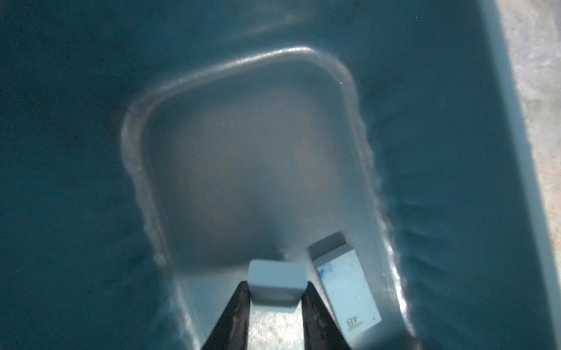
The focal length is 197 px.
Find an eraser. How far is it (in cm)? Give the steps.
Position in the image: (276, 278)
Edge pixels: (247, 283), (306, 289)
Size in pixels = √((306 − 247)² + (289 − 283)²) = 59 px
True size ≈ 2.5 cm
Distance = focal length × true size / size in pixels = 197 × 2.5 / 59 = 8.3 cm
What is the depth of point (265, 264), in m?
0.088
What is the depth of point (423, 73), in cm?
7.8
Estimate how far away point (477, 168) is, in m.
0.071
